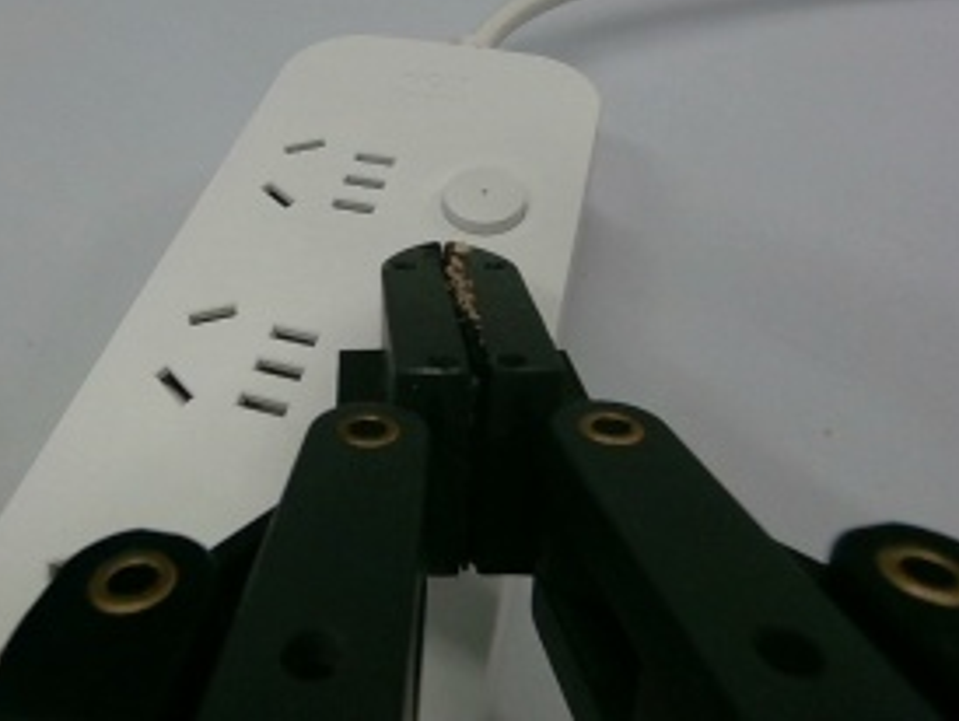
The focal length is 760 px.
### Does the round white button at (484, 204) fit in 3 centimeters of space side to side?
yes

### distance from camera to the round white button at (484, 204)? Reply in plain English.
Along the camera's viewing axis, the round white button at (484, 204) is 13 centimeters out.

